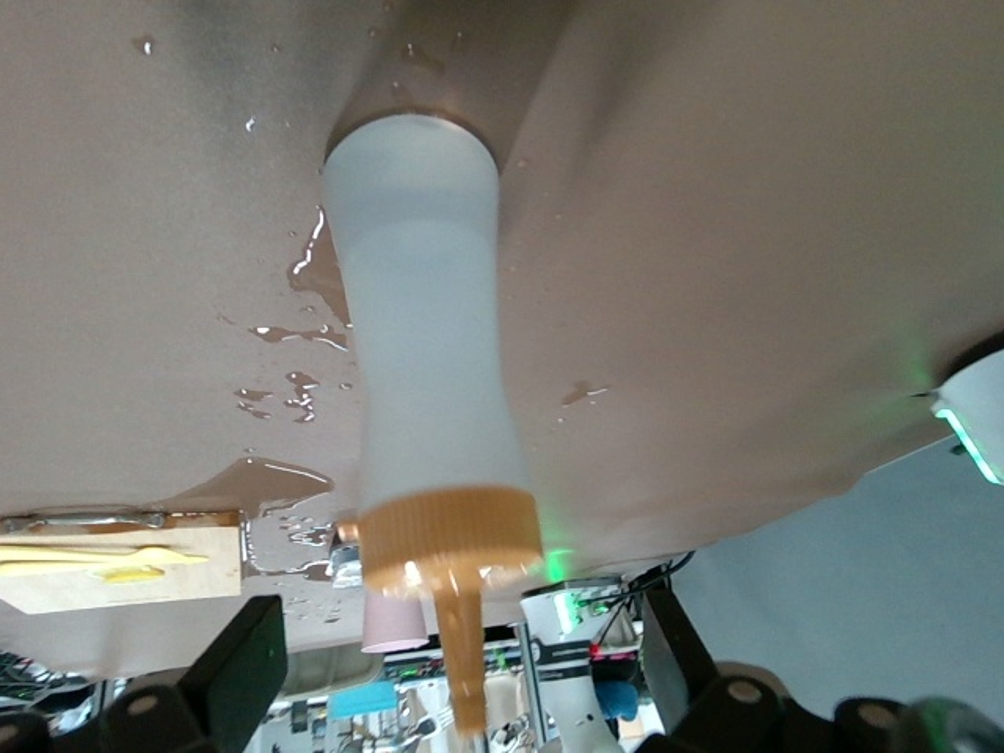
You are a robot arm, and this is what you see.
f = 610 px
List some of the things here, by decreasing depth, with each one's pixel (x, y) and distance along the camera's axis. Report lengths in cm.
- pink cup: [388, 623]; 66.6 cm
- wooden board: [215, 537]; 58.1 cm
- yellow plastic utensil: [135, 556]; 57.6 cm

